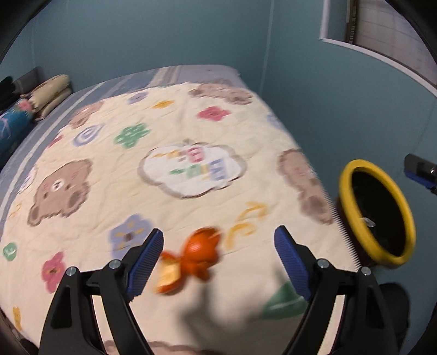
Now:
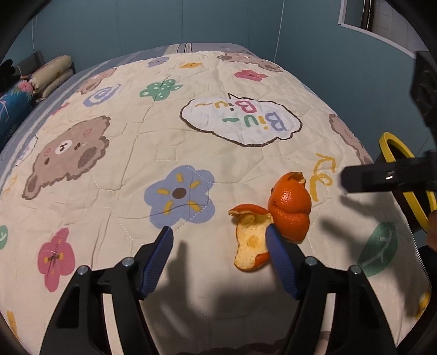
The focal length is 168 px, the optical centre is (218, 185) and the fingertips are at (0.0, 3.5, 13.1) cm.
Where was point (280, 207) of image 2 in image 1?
[187, 256]
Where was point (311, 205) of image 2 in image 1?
[219, 254]
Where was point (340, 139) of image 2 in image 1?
[284, 182]
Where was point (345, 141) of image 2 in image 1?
[291, 183]
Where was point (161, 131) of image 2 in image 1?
[125, 182]
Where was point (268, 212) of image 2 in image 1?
[179, 257]
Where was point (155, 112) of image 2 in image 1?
[124, 161]
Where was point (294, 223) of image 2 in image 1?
[197, 268]
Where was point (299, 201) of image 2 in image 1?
[200, 253]
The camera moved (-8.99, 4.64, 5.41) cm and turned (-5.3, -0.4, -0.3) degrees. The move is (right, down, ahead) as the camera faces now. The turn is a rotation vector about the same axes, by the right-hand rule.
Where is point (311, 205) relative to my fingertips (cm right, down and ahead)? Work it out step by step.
Same point in image 1: (219, 254)
Lens distortion: too large to triangulate
Depth by eye ≈ 14.3 cm
Right of the camera ≈ 8.9 cm
Down from the camera ≈ 1.9 cm
From the fingertips = (right, down, depth) − fingertips = (8.9, 1.9, 14.3) − (0.0, 3.5, 13.1) = (8.9, -1.6, 1.2) cm
Would closing now pinch that exact spot? no
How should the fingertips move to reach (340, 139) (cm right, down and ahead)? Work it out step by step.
Same point in image 1: (284, 182)
Lens distortion: too large to triangulate
Depth by eye ≈ 22.5 cm
Right of the camera ≈ 21.1 cm
Down from the camera ≈ -8.0 cm
From the fingertips = (right, down, depth) − fingertips = (21.1, -8.0, 22.5) − (0.0, 3.5, 13.1) = (21.1, -11.5, 9.4) cm
Would closing now pinch that exact spot? no
